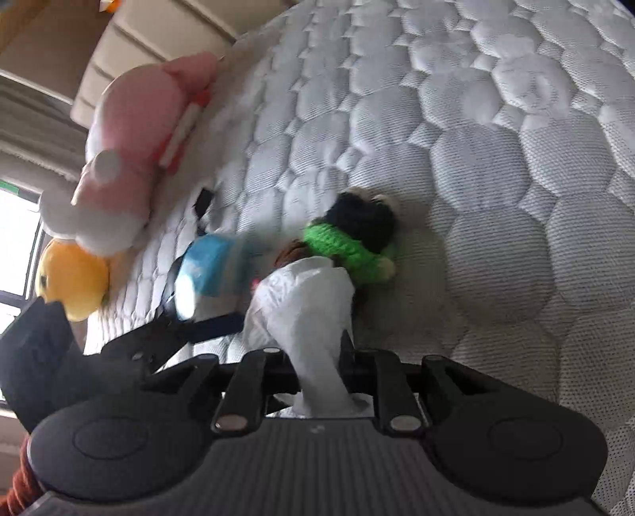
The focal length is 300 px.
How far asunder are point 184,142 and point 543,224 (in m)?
0.561

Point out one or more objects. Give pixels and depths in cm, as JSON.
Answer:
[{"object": "yellow plush", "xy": [72, 278], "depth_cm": 49.3}, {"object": "toy", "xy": [345, 250], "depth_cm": 17.9}, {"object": "crumpled white tissue", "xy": [306, 302], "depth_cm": 11.6}, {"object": "pink plush", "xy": [139, 131], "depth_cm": 41.0}]

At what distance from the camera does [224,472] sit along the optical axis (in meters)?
0.041

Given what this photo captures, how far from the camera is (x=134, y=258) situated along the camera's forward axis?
1.679 ft

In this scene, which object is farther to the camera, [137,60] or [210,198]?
[137,60]

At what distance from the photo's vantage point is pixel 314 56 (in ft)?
1.042

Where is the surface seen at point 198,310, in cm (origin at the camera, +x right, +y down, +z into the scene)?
(-10.5, 3.6, 24.1)

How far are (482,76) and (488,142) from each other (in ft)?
0.236

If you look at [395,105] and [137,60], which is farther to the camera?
[137,60]

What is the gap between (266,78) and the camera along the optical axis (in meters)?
0.374

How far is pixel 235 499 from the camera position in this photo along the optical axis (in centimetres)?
3.6

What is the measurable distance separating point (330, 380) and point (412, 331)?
10.5 cm

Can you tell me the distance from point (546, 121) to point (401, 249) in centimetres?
15.1

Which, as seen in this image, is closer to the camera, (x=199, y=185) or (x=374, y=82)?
(x=374, y=82)

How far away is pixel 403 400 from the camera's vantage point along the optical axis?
0.065 metres

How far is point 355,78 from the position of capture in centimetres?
26.5

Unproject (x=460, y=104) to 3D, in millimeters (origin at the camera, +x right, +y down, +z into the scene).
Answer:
(113, -132, 190)

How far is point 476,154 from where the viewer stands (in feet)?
0.582
